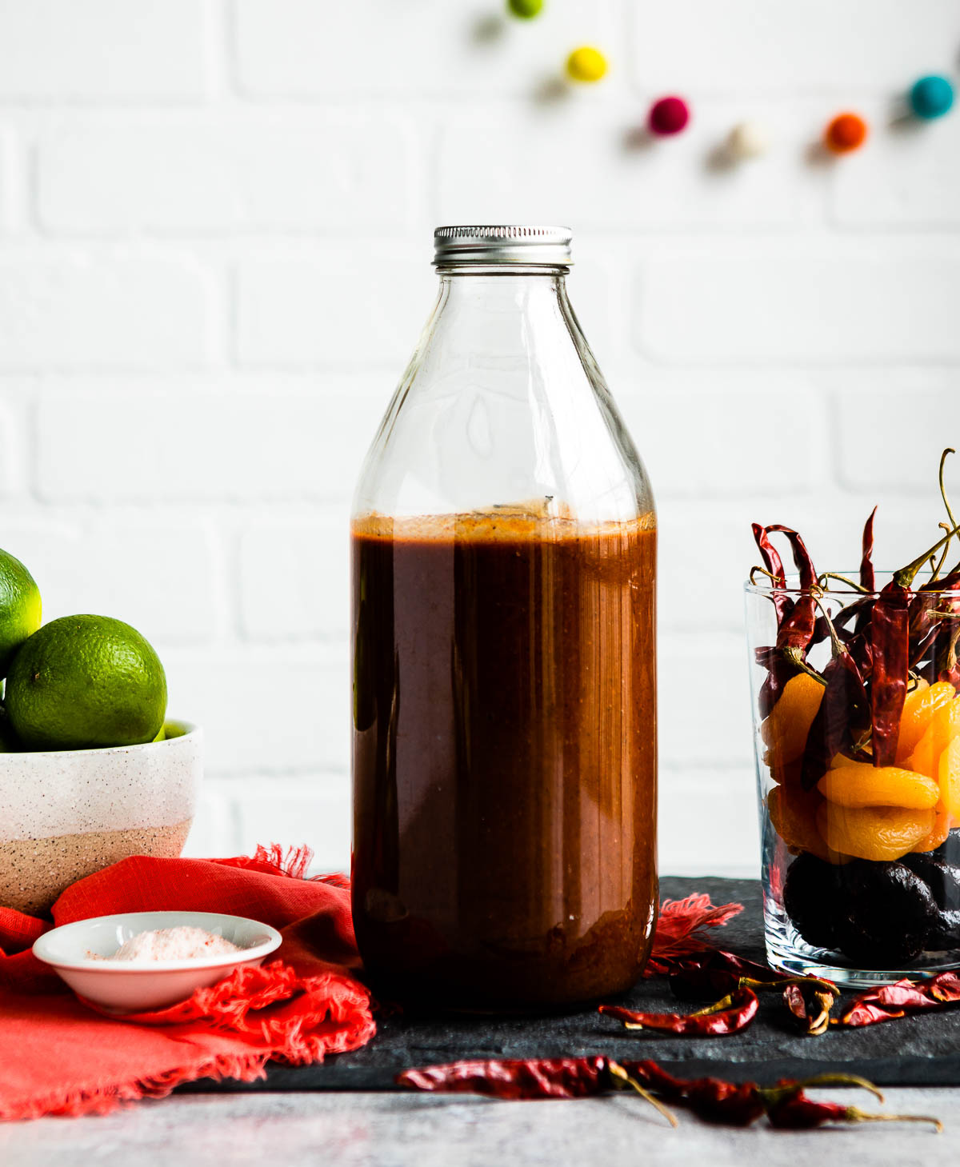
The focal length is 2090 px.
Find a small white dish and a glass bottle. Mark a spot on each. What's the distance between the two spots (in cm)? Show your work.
Small white dish: pixel (147, 974), depth ≈ 63.6 cm
Glass bottle: pixel (503, 653), depth ≈ 64.7 cm
Offset in the image plane ≈ 14.6 cm
Depth offset = 64.7 − 63.6 = 1.1 cm
Straight-line distance = √(offset in the image plane² + depth offset²) = √(14.6² + 1.1²) = 14.6 cm
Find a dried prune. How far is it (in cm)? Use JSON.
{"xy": [883, 914], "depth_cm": 66.3}
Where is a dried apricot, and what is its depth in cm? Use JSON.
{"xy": [878, 787], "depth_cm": 65.0}
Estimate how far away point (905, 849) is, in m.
0.66
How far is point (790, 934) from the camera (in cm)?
69.1
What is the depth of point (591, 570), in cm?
65.5
